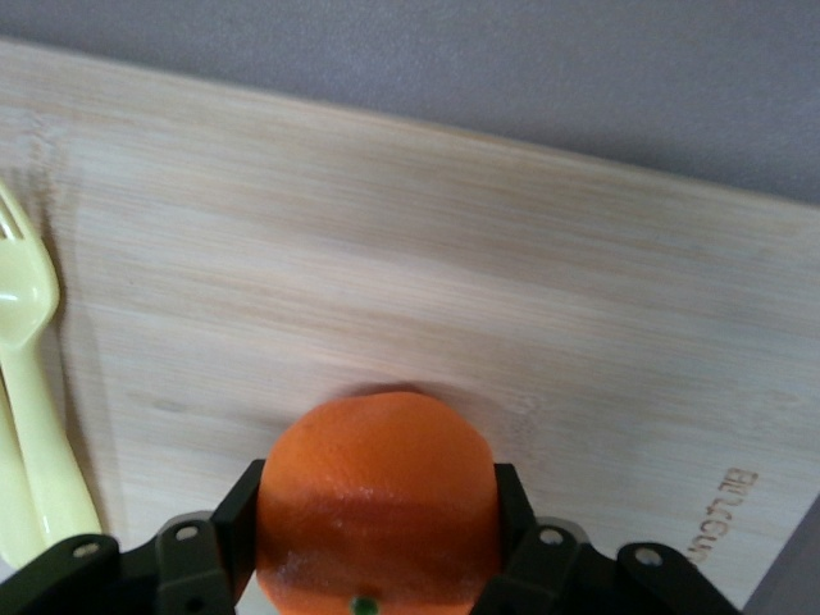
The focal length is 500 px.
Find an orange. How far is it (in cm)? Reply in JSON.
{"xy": [377, 505], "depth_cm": 11.9}
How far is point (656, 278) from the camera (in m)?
0.143
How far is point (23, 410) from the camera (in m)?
0.170
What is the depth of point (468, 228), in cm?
14.2
